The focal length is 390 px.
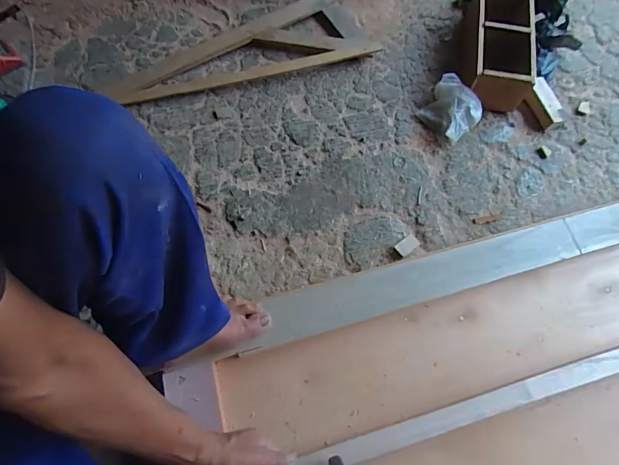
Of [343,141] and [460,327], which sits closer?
[460,327]

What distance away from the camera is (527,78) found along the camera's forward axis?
0.83 m

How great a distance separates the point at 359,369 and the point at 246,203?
402 millimetres

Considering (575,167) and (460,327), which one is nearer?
(460,327)

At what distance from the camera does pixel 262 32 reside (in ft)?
3.10

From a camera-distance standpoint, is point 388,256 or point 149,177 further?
point 388,256

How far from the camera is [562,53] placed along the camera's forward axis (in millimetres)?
968

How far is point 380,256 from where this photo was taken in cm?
78.7

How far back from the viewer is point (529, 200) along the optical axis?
83.3cm

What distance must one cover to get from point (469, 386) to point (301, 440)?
10.99 inches

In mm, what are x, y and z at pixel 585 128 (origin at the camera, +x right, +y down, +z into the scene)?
(642, -242, 914)

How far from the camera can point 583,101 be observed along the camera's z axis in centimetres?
94.6

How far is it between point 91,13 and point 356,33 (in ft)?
2.15

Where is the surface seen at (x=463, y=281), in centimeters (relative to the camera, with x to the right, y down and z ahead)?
(26.3, 8.4, 66.8)

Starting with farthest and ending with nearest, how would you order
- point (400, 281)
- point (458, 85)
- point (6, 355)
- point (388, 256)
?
point (458, 85), point (388, 256), point (400, 281), point (6, 355)

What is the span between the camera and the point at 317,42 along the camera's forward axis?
963mm

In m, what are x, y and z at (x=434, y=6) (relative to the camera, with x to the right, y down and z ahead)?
(0.333, -0.600, 1.045)

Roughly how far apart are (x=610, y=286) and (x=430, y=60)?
0.64m

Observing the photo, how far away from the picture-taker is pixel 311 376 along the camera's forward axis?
2.117 ft

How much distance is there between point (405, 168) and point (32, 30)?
94.7cm

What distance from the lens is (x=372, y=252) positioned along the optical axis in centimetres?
78.9

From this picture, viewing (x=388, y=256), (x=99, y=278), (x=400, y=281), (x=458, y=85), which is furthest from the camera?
(x=458, y=85)

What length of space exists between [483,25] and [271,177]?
1.950 feet
